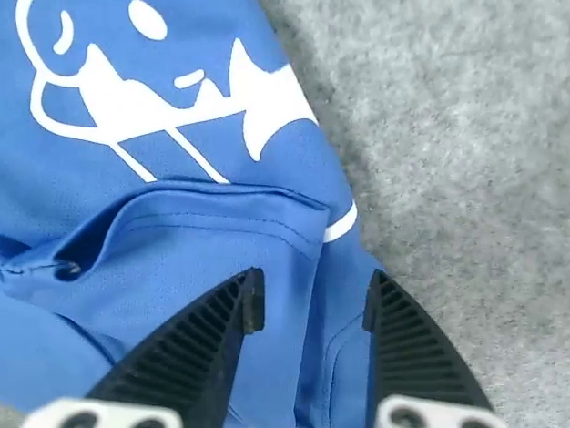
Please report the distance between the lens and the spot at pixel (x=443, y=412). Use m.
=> 0.074
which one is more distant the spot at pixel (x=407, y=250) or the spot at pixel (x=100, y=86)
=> spot at pixel (x=407, y=250)
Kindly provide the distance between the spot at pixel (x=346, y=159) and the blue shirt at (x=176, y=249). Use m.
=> 0.069
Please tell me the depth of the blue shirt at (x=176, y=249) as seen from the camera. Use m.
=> 0.146
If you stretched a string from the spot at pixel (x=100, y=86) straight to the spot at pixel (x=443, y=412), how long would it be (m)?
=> 0.132
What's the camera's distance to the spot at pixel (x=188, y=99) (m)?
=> 0.135
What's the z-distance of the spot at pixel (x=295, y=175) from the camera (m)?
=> 0.136
